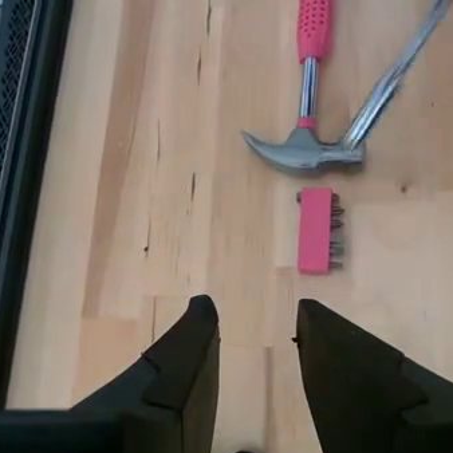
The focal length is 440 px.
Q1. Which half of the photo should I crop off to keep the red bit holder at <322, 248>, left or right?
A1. left

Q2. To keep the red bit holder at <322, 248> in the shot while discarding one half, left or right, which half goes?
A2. left

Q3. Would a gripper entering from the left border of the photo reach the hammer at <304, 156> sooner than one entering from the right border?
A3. no

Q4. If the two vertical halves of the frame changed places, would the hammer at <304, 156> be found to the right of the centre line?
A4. no

